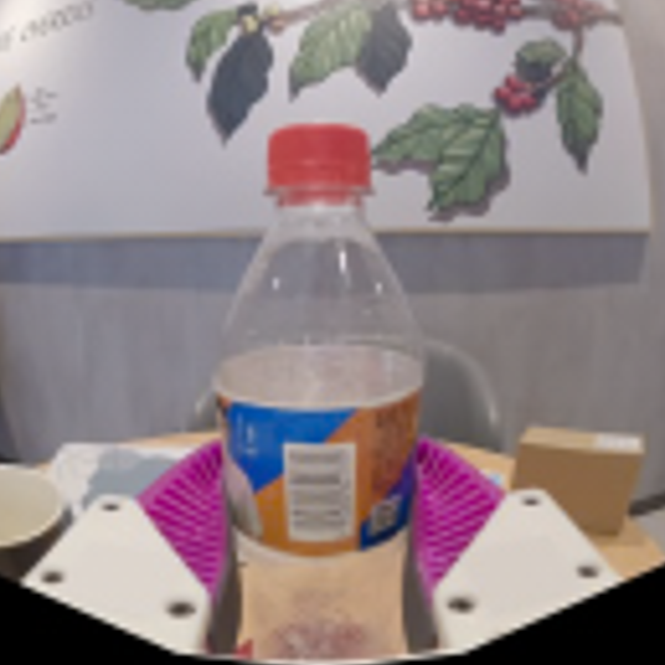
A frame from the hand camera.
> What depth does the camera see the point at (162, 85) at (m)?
About 1.143 metres.
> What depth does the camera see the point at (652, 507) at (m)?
About 1.391 metres.
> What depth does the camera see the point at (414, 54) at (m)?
About 1.061 metres.
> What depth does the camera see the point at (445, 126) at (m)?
About 1.105 metres.
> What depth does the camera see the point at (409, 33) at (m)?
About 1.047 metres.
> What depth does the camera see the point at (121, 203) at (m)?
About 1.241 metres.
